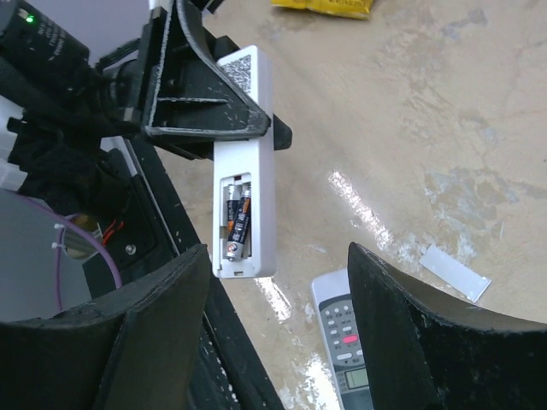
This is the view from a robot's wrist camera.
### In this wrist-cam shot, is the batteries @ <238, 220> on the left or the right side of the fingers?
left

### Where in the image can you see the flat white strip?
<455, 272>

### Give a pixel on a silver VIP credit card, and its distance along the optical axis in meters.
no silver VIP credit card visible

